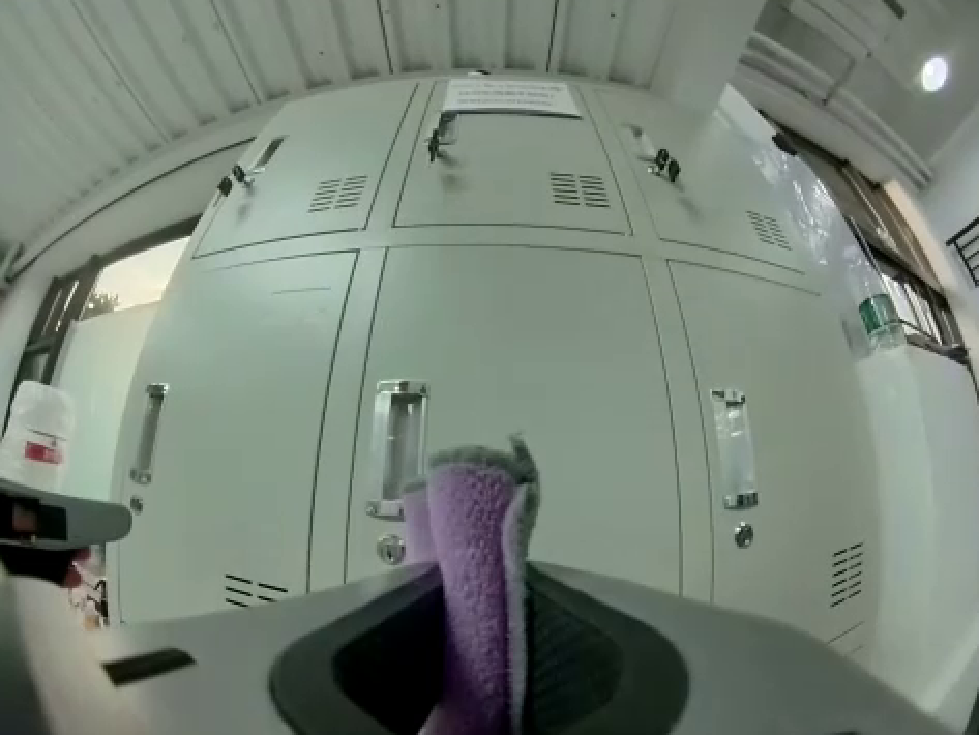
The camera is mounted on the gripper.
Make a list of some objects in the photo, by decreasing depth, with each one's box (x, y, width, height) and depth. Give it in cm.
1. grey metal locker cabinet: [195, 83, 221, 174]; 34.1 cm
2. grey metal locker cabinet: [395, 81, 232, 153]; 32.2 cm
3. grey metal locker cabinet: [348, 246, 333, 346]; 25.6 cm

